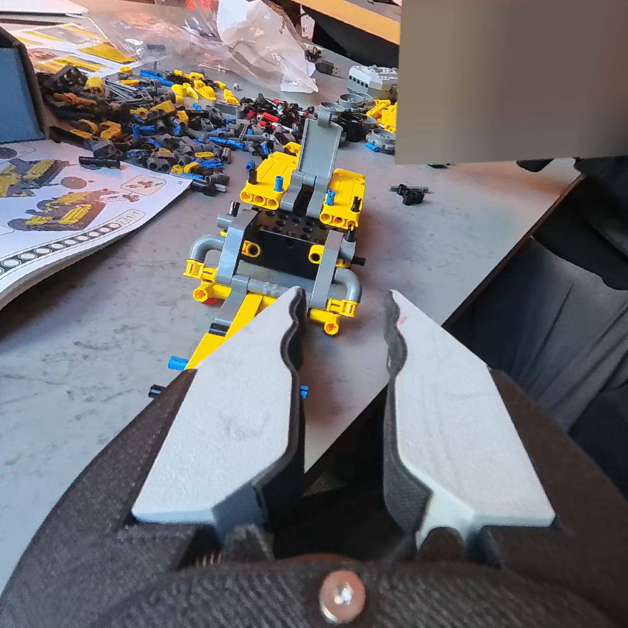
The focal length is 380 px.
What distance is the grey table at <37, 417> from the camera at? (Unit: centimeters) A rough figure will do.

15cm, roughly.

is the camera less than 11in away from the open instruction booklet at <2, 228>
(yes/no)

Yes

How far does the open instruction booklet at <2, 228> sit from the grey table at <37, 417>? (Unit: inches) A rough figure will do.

Approximately 4in.

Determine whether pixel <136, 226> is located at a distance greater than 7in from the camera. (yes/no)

Yes

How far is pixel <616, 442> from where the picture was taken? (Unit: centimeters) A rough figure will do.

The camera is 22cm from pixel <616, 442>.

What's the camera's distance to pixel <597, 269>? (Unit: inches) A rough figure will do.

Estimated at 35in.

